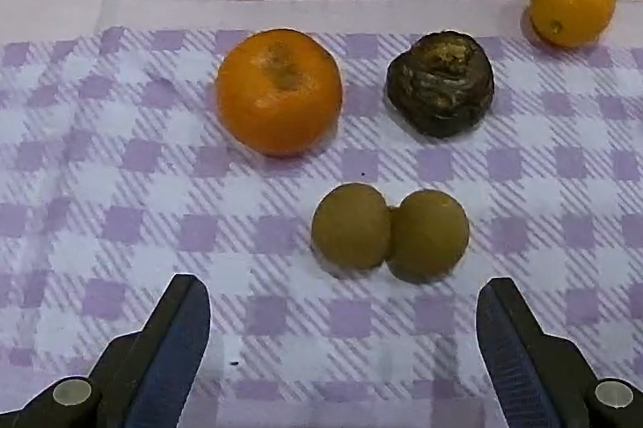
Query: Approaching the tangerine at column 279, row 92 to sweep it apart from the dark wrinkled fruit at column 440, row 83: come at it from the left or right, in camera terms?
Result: right
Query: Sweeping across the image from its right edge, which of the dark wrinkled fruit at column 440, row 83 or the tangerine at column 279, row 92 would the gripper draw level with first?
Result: the dark wrinkled fruit
